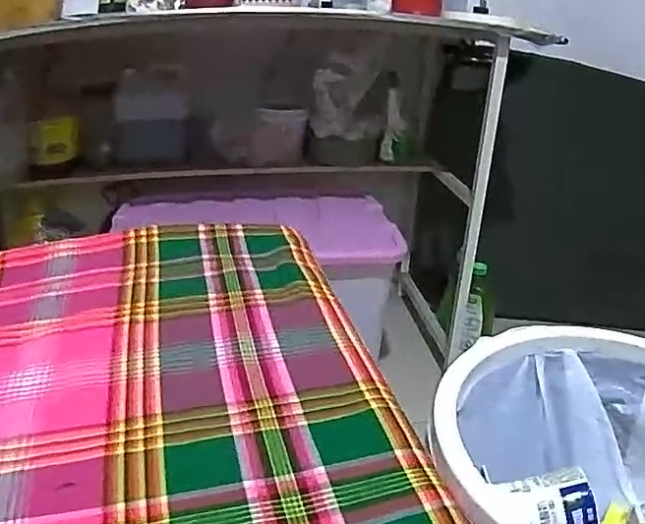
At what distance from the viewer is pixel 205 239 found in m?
0.530

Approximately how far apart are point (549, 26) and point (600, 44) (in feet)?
0.505

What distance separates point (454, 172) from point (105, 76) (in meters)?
0.767

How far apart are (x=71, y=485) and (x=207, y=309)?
179 millimetres

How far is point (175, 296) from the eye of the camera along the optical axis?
17.15 inches

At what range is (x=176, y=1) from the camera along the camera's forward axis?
1091 mm

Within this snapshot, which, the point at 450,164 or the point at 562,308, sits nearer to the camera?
the point at 450,164

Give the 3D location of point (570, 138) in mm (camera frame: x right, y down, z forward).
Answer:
(565, -316, 1332)

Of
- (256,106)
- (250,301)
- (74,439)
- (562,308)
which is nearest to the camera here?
(74,439)

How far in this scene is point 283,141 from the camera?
1.262 m

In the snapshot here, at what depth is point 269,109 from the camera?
1.247 m

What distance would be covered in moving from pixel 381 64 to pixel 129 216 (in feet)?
1.904

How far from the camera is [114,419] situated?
306mm

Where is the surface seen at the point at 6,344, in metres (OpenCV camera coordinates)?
(-0.219, 0.043, 0.375)

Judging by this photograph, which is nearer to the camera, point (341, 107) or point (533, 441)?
point (533, 441)

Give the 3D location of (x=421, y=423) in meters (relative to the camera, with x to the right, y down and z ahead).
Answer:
(0.184, 0.300, 1.091)

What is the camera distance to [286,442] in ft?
0.958

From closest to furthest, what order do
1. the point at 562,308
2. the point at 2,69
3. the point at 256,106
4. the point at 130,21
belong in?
the point at 130,21, the point at 2,69, the point at 256,106, the point at 562,308

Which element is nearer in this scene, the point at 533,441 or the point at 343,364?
the point at 343,364

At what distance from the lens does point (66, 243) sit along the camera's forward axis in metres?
0.518

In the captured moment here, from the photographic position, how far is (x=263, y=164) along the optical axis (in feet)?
4.137

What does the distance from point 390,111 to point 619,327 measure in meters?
0.852

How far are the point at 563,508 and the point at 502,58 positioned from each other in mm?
844
